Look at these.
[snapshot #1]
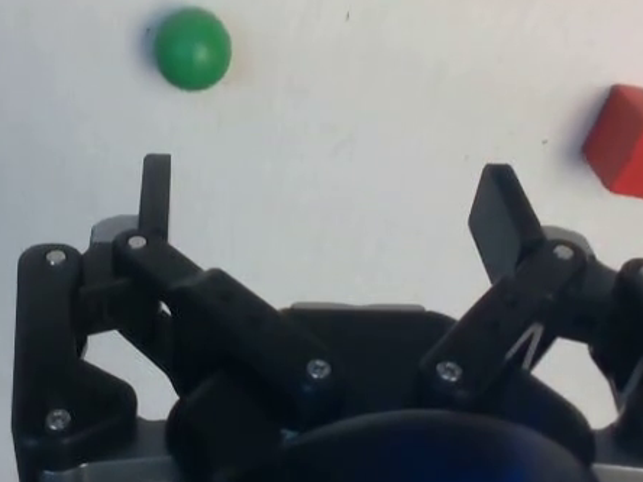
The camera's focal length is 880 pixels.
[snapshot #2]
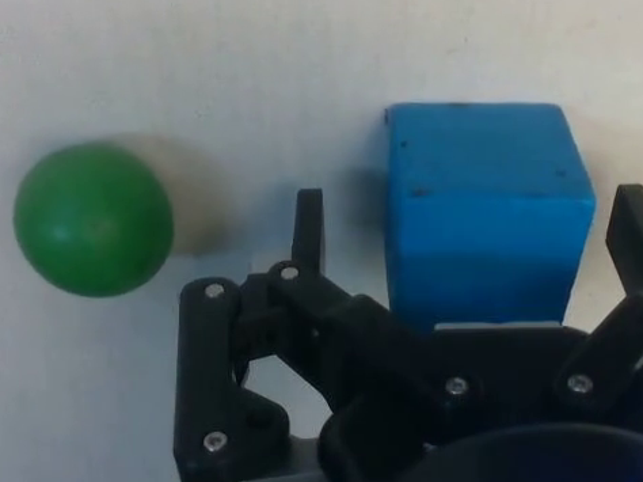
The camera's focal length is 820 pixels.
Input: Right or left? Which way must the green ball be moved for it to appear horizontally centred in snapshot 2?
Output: Right
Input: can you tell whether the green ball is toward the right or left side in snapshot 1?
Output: Left
